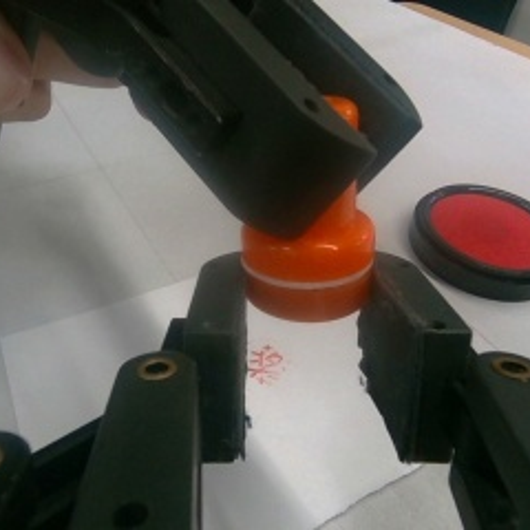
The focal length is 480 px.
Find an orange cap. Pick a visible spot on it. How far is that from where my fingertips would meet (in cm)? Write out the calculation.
Where the fingertips would meet: at (300, 292), depth ≈ 11.2 cm
Orange cap: at (305, 270), depth ≈ 8.8 cm
Forward = object depth - fingertip depth = 8.8 - 11.2 = -2.4 cm
Right of the fingertips ≈ -0.1 cm
Down from the fingertips ≈ -0.5 cm
Distance = √(forward² + right² + down²) = √((-2.4)² + (-0.1)² + (-0.5)²) = 2.5 cm
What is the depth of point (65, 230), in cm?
21.5
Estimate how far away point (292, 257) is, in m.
0.088
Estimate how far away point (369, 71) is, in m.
0.087
